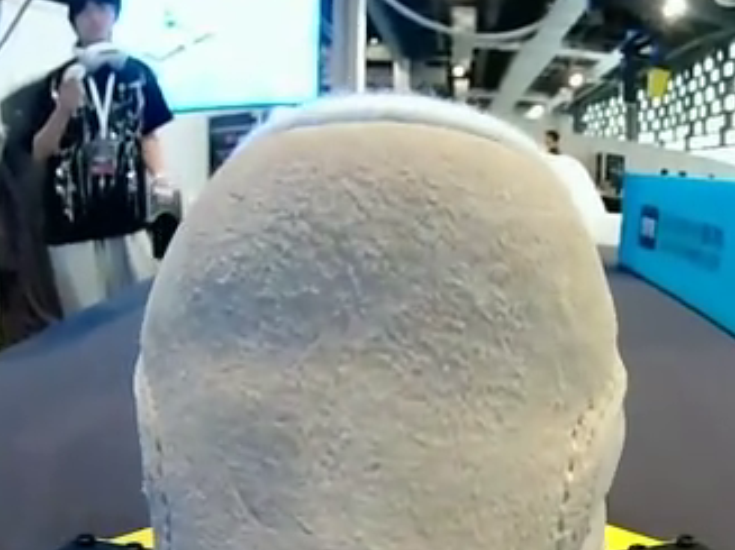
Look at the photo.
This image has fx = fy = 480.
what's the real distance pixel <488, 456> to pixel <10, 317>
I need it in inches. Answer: 124.8
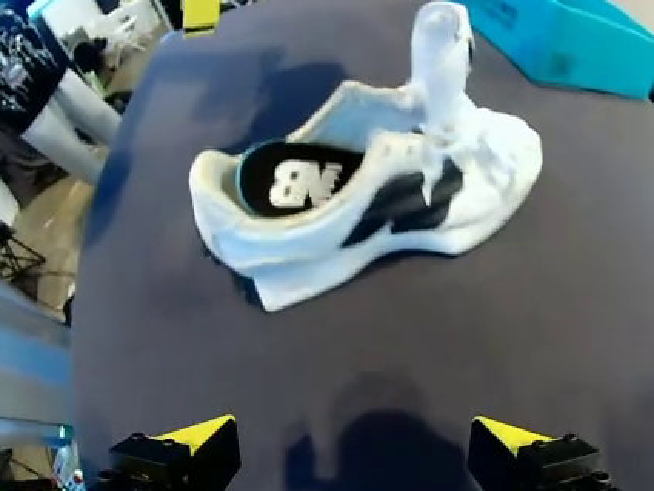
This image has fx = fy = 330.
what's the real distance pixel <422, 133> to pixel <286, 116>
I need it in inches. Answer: 8.8
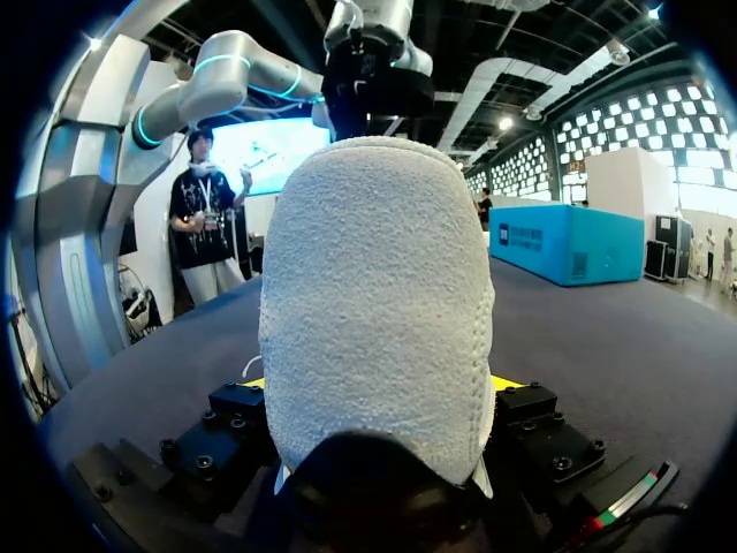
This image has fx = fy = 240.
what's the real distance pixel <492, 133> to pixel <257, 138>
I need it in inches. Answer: 255.6
